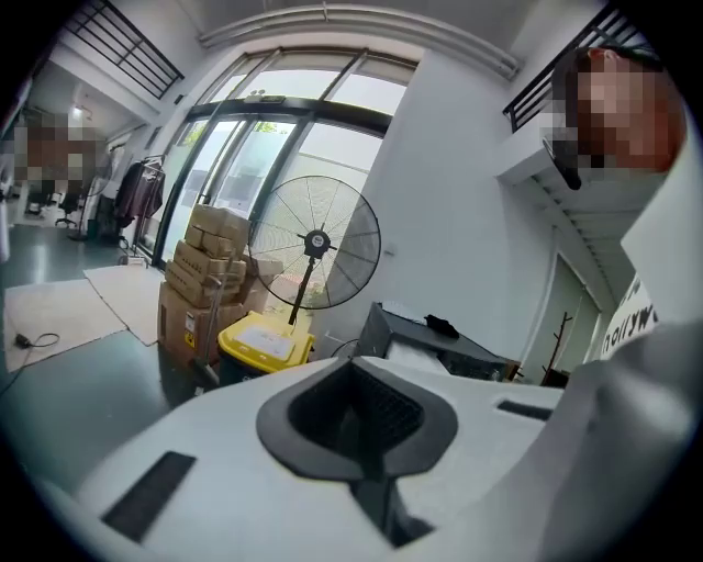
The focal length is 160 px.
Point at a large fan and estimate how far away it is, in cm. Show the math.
Position in the image: (315, 225)
Edges: (273, 259), (374, 216)
Size in pixels = √((374 − 273)² + (259 − 216)²) = 110 px
Physical size ≈ 65.8 cm
Distance from the camera = focal length × physical size / size in pixels = 160 × 65.8 / 110 = 95.7 cm
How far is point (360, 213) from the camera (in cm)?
96.7
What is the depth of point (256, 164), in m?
1.516
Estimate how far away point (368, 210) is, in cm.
96.1
